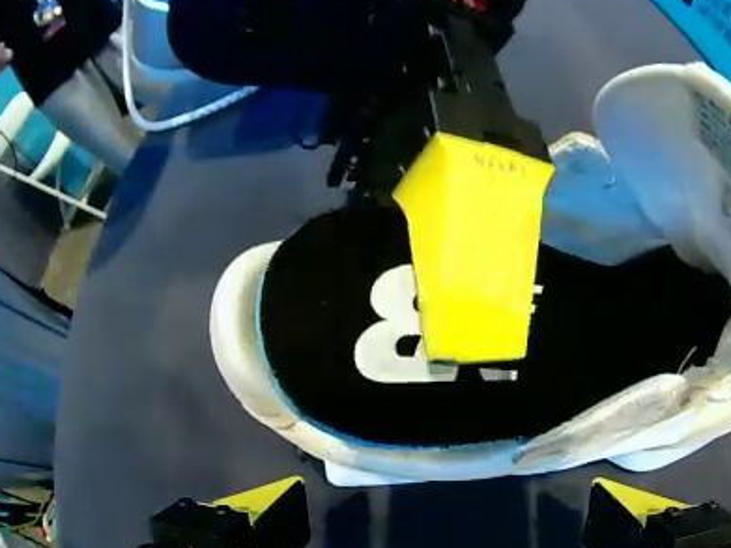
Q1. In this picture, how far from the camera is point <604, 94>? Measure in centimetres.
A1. 7.6 cm.

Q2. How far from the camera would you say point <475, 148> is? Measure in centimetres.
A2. 6.8 cm.

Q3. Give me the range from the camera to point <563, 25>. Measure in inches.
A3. 13.1 in.

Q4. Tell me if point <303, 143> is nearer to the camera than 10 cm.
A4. No.

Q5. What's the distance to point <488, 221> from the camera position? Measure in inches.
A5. 2.8 in.

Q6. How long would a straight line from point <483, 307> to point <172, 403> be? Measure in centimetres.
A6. 22.4 cm.

